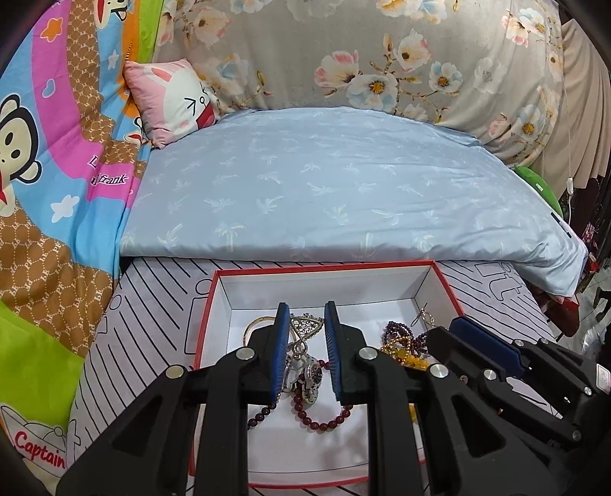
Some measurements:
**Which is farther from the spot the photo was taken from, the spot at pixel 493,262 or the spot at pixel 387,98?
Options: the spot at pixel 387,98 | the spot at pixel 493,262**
the spot at pixel 387,98

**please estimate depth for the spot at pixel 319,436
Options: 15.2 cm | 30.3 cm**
15.2 cm

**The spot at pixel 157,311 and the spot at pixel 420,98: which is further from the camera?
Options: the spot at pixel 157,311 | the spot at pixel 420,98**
the spot at pixel 420,98

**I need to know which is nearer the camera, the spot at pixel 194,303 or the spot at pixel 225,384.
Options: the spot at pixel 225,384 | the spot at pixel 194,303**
the spot at pixel 225,384

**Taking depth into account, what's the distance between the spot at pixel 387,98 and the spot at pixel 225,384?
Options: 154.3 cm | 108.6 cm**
108.6 cm

